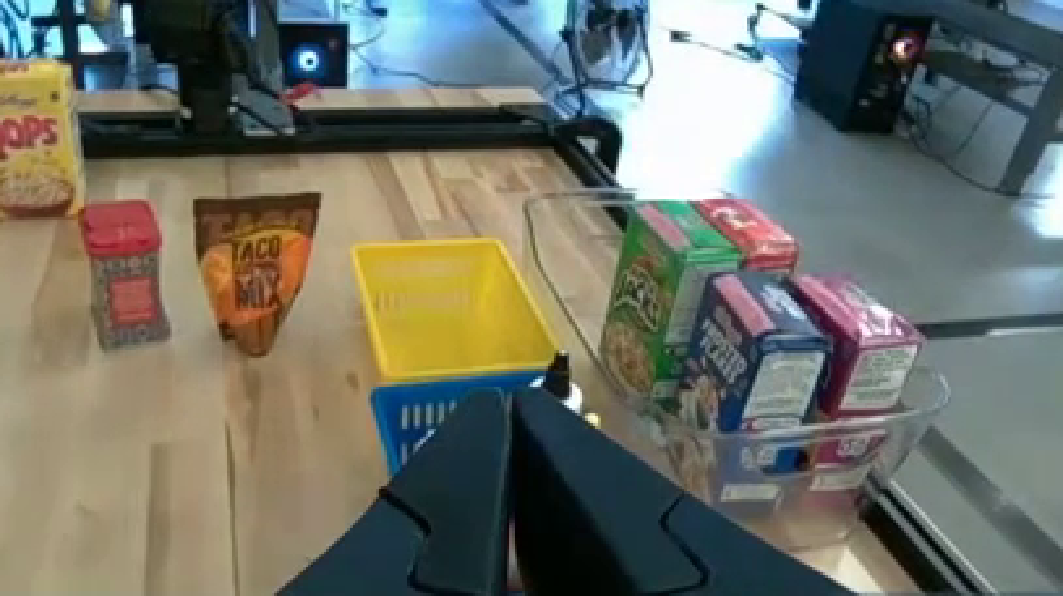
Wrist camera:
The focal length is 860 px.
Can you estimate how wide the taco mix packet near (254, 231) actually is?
6.6 centimeters.
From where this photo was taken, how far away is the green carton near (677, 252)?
49.6 centimeters.
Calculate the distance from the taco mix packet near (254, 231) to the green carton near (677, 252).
26.2 centimeters.
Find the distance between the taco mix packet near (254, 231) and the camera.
54.6 centimeters.
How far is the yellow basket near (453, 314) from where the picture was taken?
63.2 centimeters.
